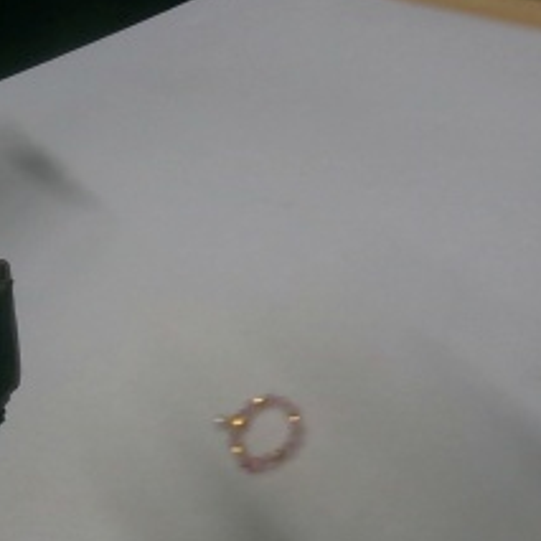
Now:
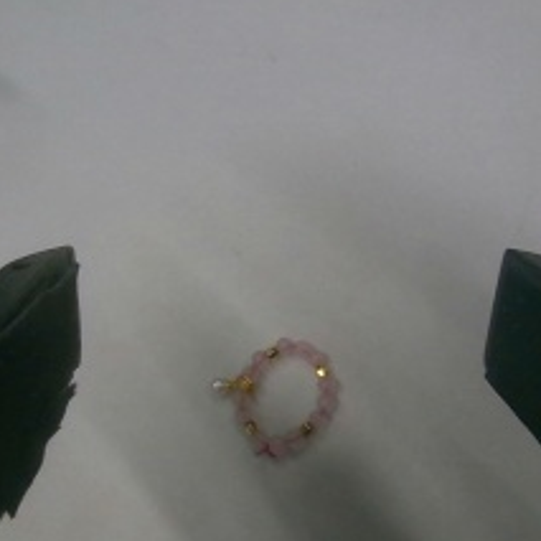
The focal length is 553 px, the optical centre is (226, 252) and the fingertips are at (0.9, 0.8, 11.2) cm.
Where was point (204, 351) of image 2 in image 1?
[211, 396]
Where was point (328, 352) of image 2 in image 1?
[302, 405]
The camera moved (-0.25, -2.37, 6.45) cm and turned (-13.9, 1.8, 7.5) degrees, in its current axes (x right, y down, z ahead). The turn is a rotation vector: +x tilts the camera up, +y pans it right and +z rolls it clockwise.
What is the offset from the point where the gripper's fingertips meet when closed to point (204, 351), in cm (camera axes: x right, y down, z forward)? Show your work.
In image 1: (211, 396)
Lens distortion: small
Without the rotation = (211, 396) rotated by (13.9, -1.8, -7.5) degrees = (204, 261)
Disparity in y = 261 - 351 = -90 px
Pixels from centre = 261 - 252 = 9 px
Depth = (focal length × move down - pixels from centre × move ahead) / disparity = (553 × (-2.37) - 9 × 6.45) / (-90) = (-1310.61 - 58.05) / (-90) = -1368.66 / (-90) = 15.2 cm
Right of the camera = (x - centre x) × depth / focal length = (204 - 226) × 15.2 / 553 = -0.6 cm
Down from the camera = (y - centre y) × depth / focal length = (351 - 252) × 15.2 / 553 = 2.7 cm
From the fingertips = (right, down, depth) - fingertips = (-0.6, 2.7, 15.2) - (0.9, 0.8, 11.2) = (-1.5, 1.9, 4.0) cm
Between the fingers? no
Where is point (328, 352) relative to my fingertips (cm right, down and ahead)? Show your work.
In image 1: (302, 405)
Lens distortion: small
Without the rotation = (302, 405) rotated by (13.9, -1.8, -7.5) degrees = (292, 258)
Disparity in y = 258 - 352 = -94 px
Pixels from centre = 258 - 252 = 6 px
Depth = (focal length × move down - pixels from centre × move ahead) / disparity = (553 × (-2.37) - 6 × 6.45) / (-94) = (-1310.61 - 38.7) / (-94) = -1349.31 / (-94) = 14.4 cm
Right of the camera = (x - centre x) × depth / focal length = (328 - 226) × 14.4 / 553 = 2.7 cm
Down from the camera = (y - centre y) × depth / focal length = (352 - 252) × 14.4 / 553 = 2.6 cm
From the fingertips = (right, down, depth) - fingertips = (2.7, 2.6, 14.4) - (0.9, 0.8, 11.2) = (1.8, 1.8, 3.2) cm
Between the fingers? no
